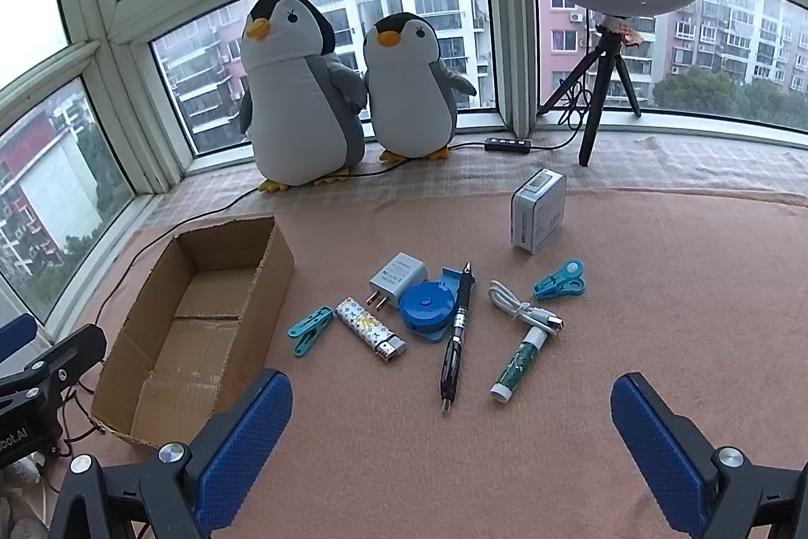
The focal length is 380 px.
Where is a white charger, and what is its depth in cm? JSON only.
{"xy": [395, 278], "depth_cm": 35.6}
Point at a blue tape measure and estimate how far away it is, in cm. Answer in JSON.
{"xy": [427, 310], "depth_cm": 33.0}
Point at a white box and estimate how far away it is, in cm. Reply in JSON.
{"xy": [537, 211], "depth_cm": 35.3}
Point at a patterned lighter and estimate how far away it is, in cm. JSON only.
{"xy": [368, 330], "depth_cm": 33.1}
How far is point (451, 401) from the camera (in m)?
0.285
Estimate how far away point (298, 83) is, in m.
0.441
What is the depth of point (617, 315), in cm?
32.4
